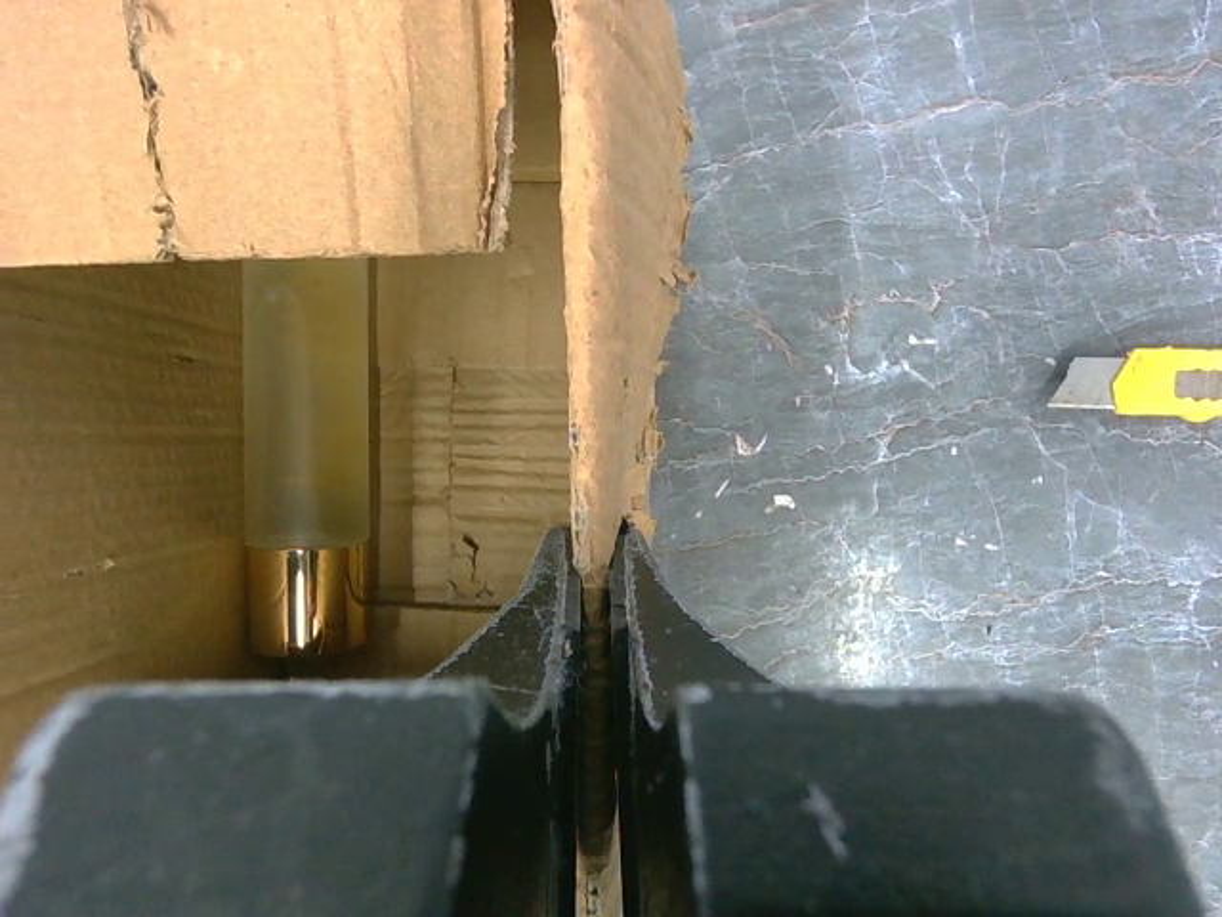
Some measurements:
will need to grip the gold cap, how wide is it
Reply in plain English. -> A grasp on the gold cap requires a jaw opening of about 1.6 in.
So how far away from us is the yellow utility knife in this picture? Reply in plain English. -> Seen from the camera, the yellow utility knife lies at a depth of 9.8 in.
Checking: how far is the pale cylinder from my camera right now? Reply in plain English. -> The camera sees the pale cylinder at a depth of 10.9 in.
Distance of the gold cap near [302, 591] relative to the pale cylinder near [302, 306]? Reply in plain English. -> distance from the pale cylinder near [302, 306] to the gold cap near [302, 591] is roughly 4.2 in
